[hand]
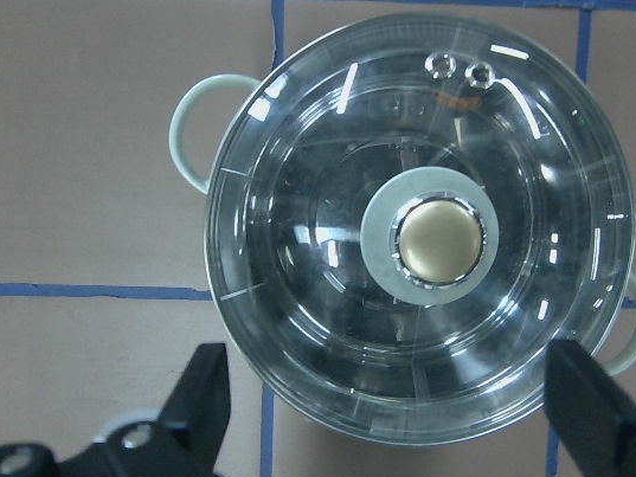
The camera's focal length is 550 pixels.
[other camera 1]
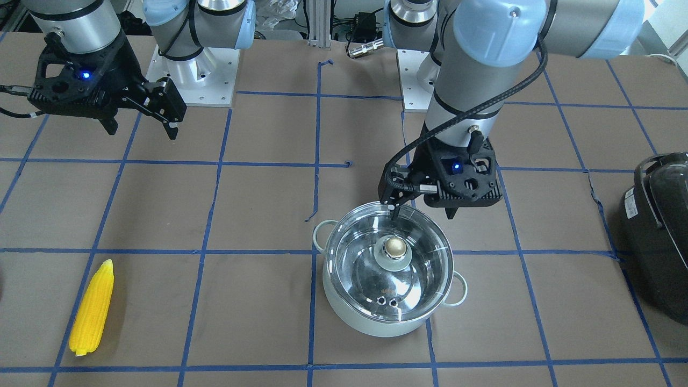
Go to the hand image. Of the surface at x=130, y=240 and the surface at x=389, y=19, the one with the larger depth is the surface at x=130, y=240.
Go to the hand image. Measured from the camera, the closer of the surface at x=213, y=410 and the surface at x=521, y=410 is the surface at x=213, y=410.
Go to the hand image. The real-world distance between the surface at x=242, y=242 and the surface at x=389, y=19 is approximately 148 millimetres.
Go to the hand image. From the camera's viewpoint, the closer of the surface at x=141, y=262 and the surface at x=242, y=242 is the surface at x=242, y=242.
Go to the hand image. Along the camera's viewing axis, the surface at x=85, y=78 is 435 millimetres out.
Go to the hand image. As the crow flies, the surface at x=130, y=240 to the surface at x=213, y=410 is 342 millimetres.
